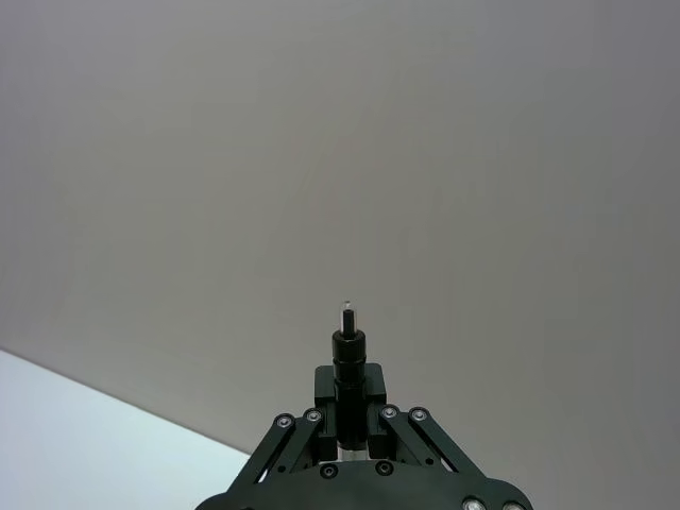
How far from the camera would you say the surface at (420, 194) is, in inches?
10.6in.

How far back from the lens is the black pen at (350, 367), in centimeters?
14.1cm.

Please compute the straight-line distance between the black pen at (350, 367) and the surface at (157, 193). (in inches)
12.1in.

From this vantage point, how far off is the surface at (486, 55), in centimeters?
22.8cm.

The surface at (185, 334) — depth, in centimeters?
42.2cm.

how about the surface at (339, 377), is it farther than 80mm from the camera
Yes.

